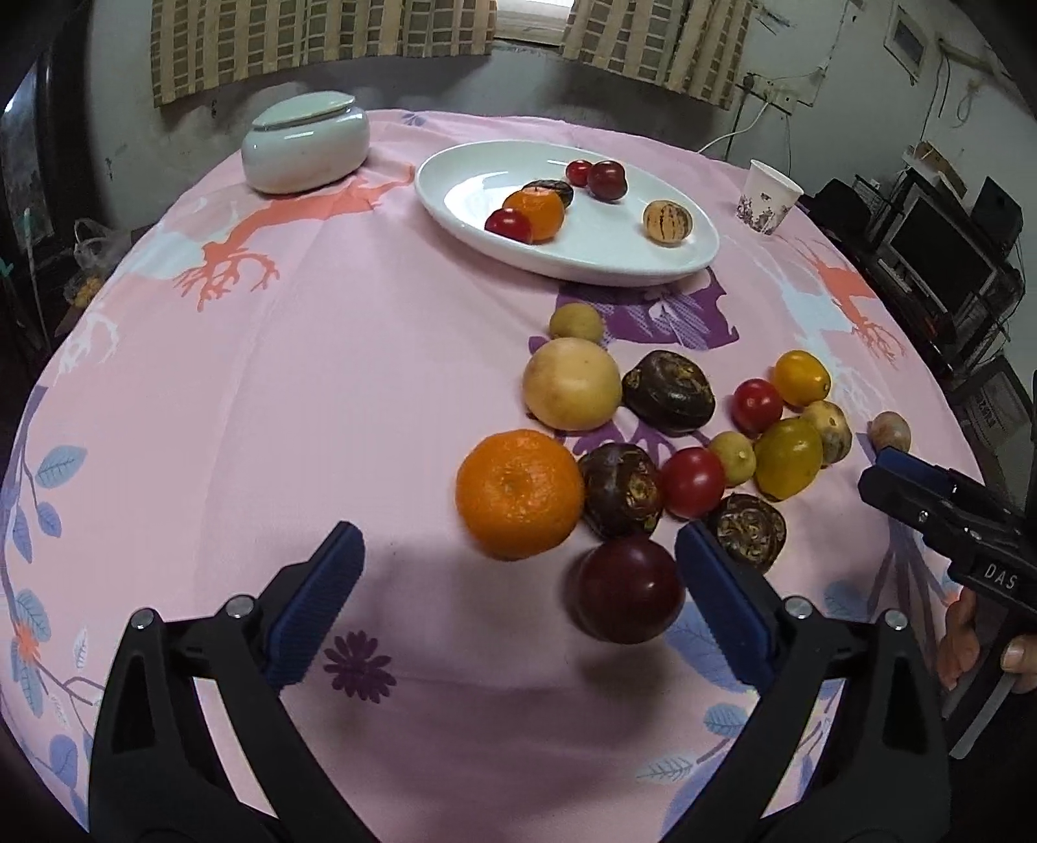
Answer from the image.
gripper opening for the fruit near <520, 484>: 4.4 cm
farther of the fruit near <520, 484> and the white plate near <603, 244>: the white plate
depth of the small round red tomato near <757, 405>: 18.7 cm
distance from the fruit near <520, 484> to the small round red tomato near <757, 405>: 14.4 cm
